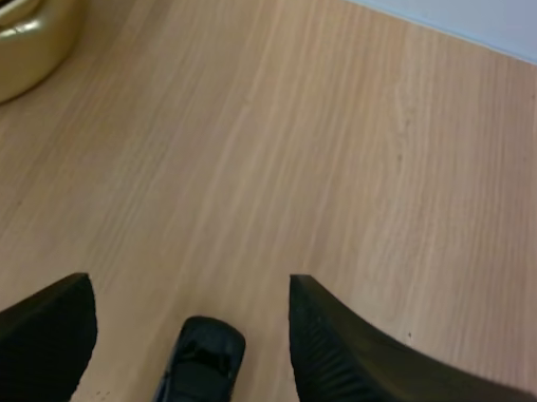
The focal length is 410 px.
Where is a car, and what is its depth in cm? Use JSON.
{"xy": [199, 367], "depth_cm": 15.3}
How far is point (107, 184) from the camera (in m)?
0.194
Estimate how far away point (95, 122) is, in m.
0.205
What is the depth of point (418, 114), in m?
0.228
